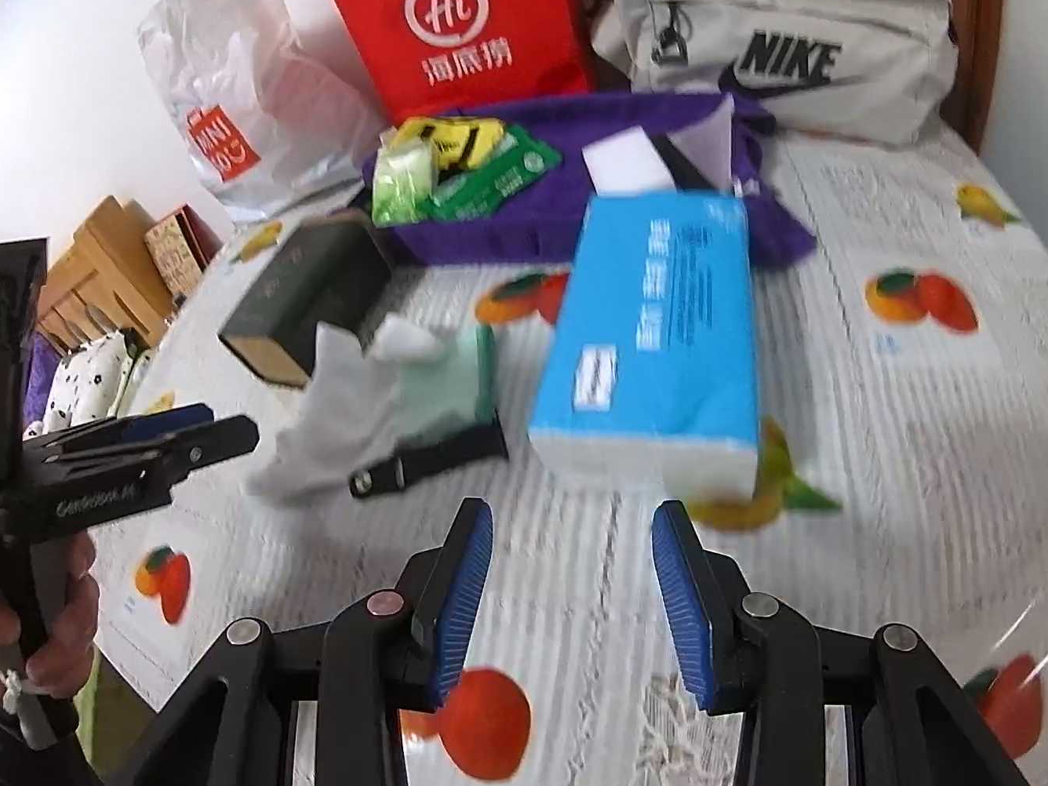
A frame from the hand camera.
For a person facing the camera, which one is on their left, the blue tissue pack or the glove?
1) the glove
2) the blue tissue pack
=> 2
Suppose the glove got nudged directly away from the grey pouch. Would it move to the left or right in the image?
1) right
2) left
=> 2
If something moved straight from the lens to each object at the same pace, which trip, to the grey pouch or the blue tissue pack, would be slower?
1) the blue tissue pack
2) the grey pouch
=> 2
